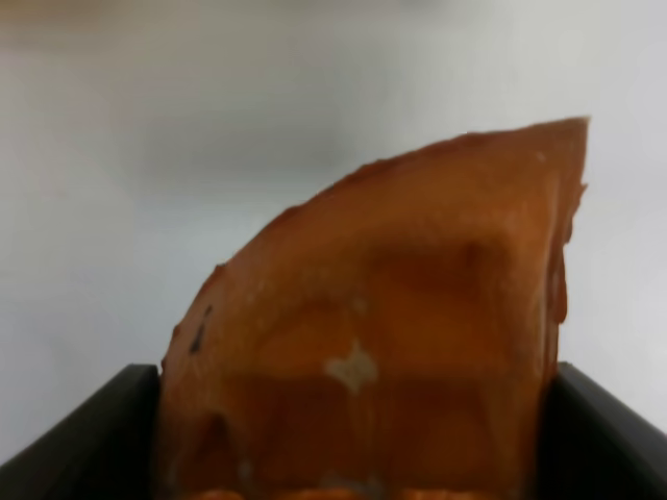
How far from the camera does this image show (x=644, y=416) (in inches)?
4.19

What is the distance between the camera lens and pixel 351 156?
234mm

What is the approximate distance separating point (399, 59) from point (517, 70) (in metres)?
0.040

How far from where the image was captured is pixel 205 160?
244 mm

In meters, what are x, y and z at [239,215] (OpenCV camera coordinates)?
(-0.036, -0.015, 0.248)

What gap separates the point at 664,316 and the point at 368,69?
139mm

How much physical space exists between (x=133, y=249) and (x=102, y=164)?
3.6cm

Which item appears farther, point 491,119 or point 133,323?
point 133,323

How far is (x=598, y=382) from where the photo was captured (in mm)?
239

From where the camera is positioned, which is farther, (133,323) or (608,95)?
(133,323)

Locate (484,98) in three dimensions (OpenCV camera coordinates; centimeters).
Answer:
(5.4, -5.4, 22.0)

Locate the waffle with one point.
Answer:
(386, 333)

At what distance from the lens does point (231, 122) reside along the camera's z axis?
0.238 metres

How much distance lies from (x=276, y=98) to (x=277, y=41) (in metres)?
0.020

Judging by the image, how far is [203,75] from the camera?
9.25 inches

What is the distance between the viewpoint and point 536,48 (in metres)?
0.213

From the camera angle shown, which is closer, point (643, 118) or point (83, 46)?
point (643, 118)

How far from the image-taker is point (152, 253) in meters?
0.259
